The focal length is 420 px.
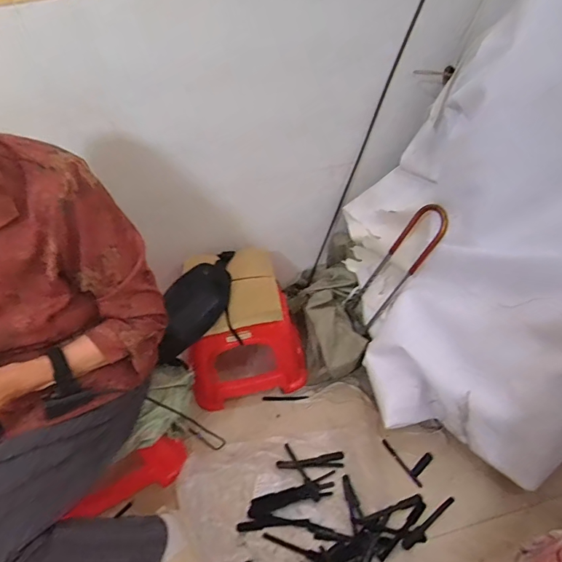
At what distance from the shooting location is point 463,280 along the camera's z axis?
1000 mm

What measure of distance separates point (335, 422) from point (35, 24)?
1084 millimetres

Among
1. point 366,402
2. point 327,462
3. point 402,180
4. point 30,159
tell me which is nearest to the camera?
point 30,159

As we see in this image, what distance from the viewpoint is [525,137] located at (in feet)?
2.680

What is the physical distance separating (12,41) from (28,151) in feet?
1.335

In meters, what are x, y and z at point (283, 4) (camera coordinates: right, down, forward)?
(0.005, -0.587, 0.891)

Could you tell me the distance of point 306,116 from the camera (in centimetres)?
110.4

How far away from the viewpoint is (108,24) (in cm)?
85.7

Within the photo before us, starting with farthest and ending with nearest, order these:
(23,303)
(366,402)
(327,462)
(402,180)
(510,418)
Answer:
(402,180)
(366,402)
(327,462)
(510,418)
(23,303)

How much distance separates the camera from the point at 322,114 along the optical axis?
1102 millimetres

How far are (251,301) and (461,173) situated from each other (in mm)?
629

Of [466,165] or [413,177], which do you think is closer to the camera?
[466,165]

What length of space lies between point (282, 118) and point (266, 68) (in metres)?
0.127

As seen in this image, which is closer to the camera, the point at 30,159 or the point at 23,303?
the point at 30,159

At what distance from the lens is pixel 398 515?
89.5cm

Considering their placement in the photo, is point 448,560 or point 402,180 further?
point 402,180

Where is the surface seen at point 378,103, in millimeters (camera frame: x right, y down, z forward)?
(247, -451, 1068)

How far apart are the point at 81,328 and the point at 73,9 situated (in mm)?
622

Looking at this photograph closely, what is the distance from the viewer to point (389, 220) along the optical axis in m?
1.127

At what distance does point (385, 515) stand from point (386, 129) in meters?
0.929

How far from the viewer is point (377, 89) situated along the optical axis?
3.423ft

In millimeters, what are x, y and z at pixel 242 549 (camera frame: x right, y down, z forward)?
(-79, 553, 864)

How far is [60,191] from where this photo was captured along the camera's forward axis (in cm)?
58.1
